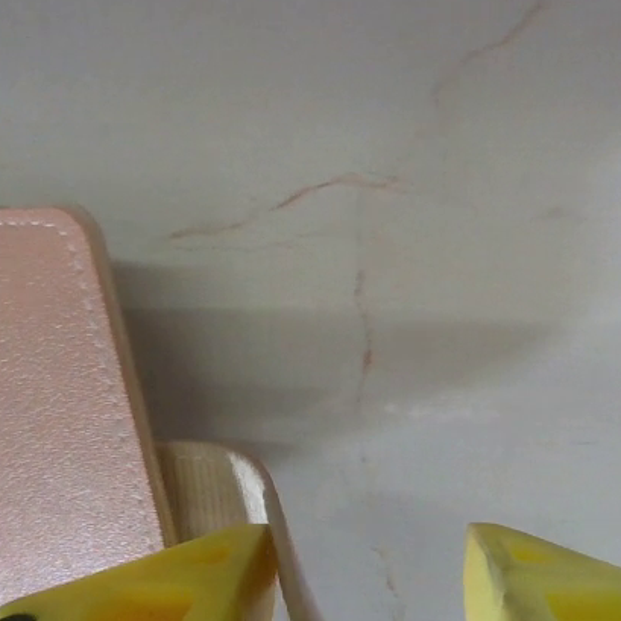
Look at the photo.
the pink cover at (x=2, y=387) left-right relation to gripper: Left.
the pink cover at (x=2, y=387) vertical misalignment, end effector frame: Up 21 millimeters.
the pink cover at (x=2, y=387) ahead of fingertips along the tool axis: 15 millimeters.
